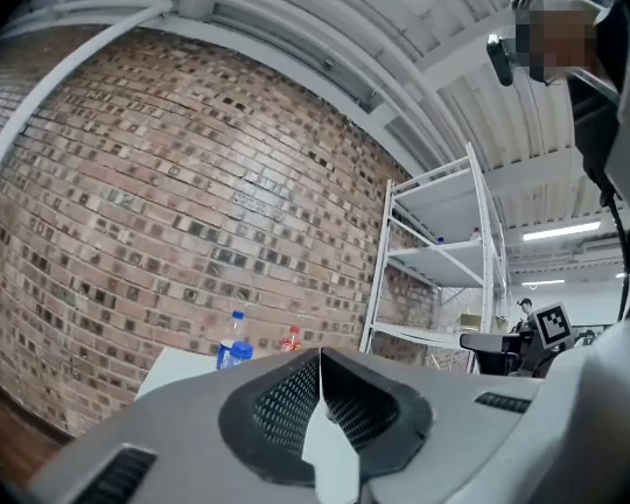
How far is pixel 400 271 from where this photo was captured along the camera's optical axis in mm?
1200

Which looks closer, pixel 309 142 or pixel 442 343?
pixel 442 343

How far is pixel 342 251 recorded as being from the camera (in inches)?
37.45

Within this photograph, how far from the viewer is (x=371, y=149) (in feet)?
3.994

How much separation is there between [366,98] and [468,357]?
3994 millimetres

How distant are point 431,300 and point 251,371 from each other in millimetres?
1788

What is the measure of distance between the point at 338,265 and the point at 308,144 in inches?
28.01

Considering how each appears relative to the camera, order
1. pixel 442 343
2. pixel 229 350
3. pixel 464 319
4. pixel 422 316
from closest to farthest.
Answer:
pixel 229 350
pixel 442 343
pixel 464 319
pixel 422 316

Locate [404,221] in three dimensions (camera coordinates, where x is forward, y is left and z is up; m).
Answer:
(1.311, -0.713, 0.251)

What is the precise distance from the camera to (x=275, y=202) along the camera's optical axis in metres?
0.794

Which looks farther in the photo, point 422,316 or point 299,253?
point 422,316

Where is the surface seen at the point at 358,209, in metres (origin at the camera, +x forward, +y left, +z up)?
(1.055, -0.269, 0.264)

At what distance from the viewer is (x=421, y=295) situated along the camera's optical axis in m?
1.335

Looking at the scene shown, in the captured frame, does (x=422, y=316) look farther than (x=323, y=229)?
Yes

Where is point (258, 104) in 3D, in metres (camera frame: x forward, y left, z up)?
(0.792, 0.318, 0.815)

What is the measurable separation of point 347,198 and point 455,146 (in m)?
1.603

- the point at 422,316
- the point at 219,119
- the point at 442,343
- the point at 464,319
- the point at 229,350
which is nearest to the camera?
the point at 229,350

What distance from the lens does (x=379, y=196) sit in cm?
117.9

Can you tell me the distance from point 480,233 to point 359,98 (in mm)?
1685

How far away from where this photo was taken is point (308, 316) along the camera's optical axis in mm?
805

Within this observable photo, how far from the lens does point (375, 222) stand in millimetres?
1116

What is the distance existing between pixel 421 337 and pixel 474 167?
0.870 meters

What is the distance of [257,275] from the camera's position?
71.4 cm
